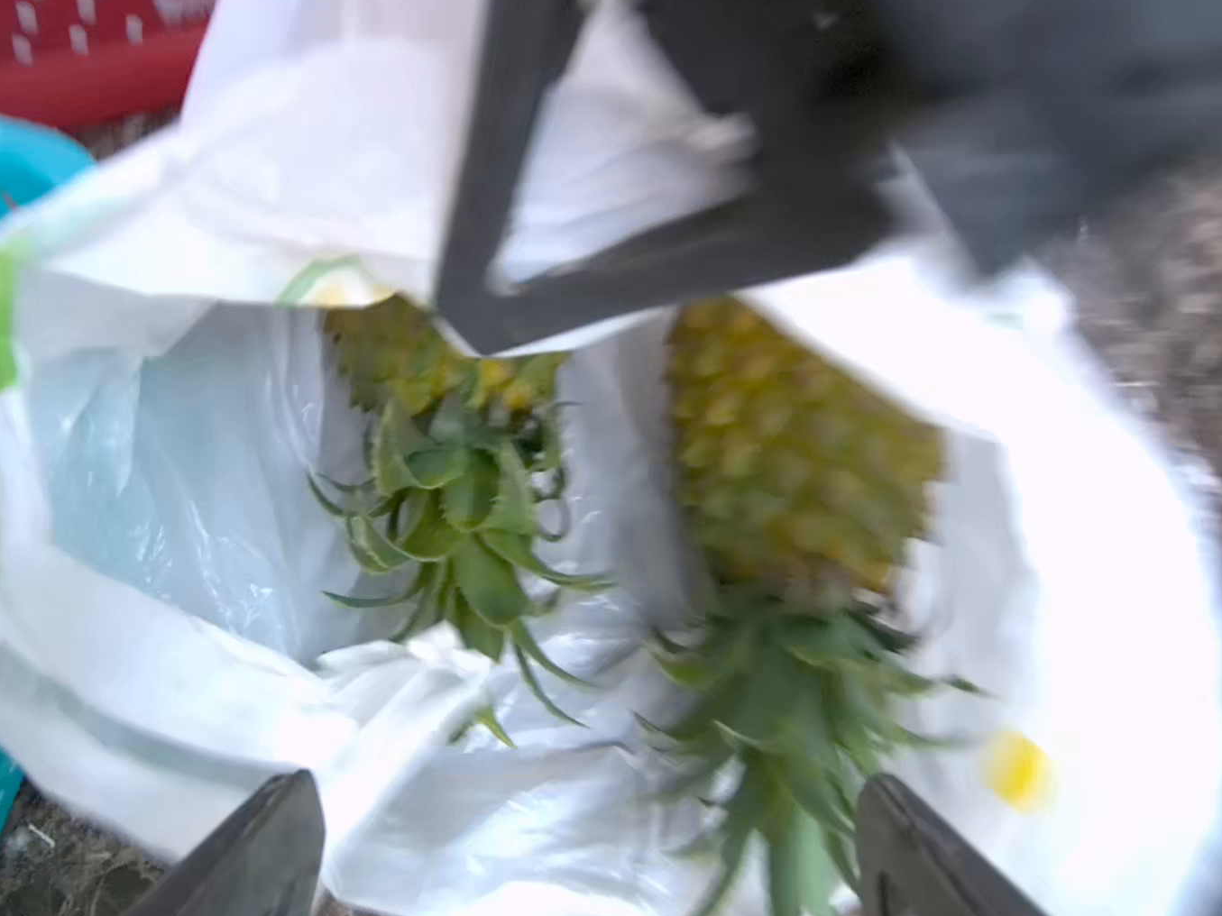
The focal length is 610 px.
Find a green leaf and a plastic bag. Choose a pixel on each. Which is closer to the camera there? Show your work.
Green leaf: pixel (491, 586), depth ≈ 20.0 cm
Plastic bag: pixel (178, 244), depth ≈ 10.7 cm
Depths: 10.7 < 20.0
Closer to the camera: plastic bag
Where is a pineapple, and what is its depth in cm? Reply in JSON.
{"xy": [466, 466], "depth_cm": 19.2}
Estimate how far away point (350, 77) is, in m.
0.098
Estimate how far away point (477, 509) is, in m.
0.192
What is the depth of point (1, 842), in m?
0.224
